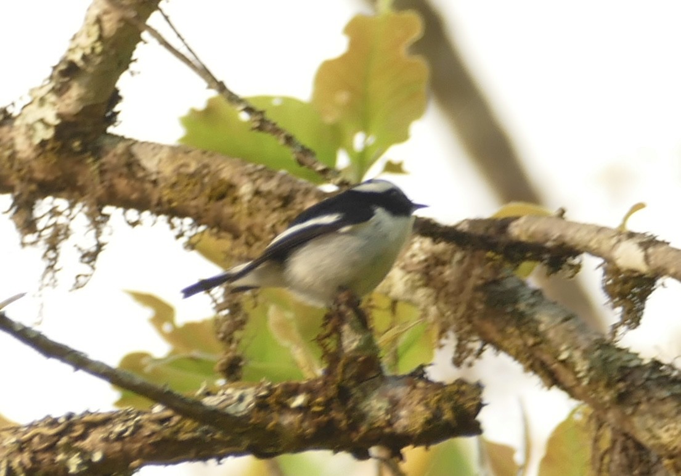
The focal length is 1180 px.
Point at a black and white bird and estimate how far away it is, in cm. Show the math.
Pixel: (331, 246)
Endpoints: (183, 295), (425, 206)
Apparent size = √((425 − 183)² + (295 − 206)²) = 258 px
Real size ≈ 10.1 cm
Distance from the camera = focal length × real size ÷ apparent size = 1180 × 10.1 ÷ 258 = 46.2 cm
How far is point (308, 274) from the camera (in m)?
0.47
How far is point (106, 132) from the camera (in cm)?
49.8
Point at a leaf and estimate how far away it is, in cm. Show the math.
Pixel: (373, 86)
Endpoints: (352, 179), (392, 12)
Apparent size = √((392 − 352)² + (179 − 12)²) = 172 px
Real size ≈ 7.5 cm
Distance from the camera = focal length × real size ÷ apparent size = 1180 × 7.5 ÷ 172 = 51.5 cm
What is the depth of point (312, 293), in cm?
47.0
